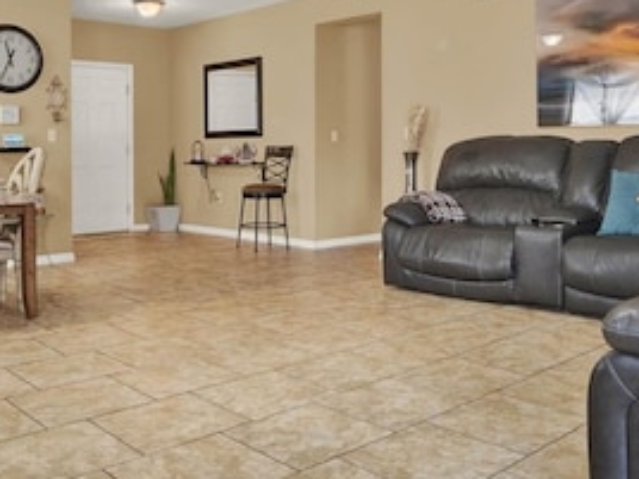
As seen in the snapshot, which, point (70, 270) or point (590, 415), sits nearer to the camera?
point (590, 415)

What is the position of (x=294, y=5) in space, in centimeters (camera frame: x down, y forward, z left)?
(-250, 758, 26)

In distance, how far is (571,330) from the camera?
4.03m

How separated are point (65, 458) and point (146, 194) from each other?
725 centimetres

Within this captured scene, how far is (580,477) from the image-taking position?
88.4 inches

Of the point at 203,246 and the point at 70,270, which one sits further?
the point at 203,246

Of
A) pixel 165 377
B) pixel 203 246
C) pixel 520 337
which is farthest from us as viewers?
pixel 203 246

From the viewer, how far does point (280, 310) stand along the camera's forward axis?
4.62 m

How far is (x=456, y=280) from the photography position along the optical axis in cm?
486

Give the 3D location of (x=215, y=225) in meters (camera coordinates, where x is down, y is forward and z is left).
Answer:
(-0.20, 8.99, 1.25)

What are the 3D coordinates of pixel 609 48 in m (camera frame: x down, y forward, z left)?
(-1.38, 5.07, -2.09)

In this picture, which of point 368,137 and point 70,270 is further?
point 368,137

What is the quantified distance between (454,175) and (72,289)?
2953 millimetres

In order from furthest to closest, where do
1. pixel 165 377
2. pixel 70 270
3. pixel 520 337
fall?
pixel 70 270 → pixel 520 337 → pixel 165 377

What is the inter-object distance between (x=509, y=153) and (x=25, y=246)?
3.32 metres

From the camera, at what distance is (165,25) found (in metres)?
9.13

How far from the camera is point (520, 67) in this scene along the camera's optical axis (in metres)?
5.64

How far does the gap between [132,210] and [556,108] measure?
571 cm

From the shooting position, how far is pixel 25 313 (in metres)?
4.52

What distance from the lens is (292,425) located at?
8.94ft

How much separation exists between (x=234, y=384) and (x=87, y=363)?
0.80 m

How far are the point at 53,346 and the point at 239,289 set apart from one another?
1.71 metres

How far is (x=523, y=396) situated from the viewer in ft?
9.78
